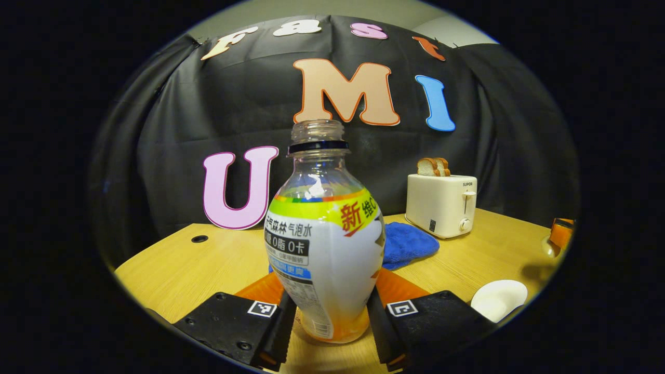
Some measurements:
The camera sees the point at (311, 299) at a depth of 3.0 inches.
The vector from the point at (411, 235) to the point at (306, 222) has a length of 12.4 inches.
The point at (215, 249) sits 12.1 inches from the camera.
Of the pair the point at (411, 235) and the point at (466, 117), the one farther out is the point at (466, 117).
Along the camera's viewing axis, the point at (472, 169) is 24.5 inches out.
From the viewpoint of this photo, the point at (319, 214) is 2.8 inches away.
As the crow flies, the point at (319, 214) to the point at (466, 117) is 37.0 inches.
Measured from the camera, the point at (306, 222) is 2.7 inches away.
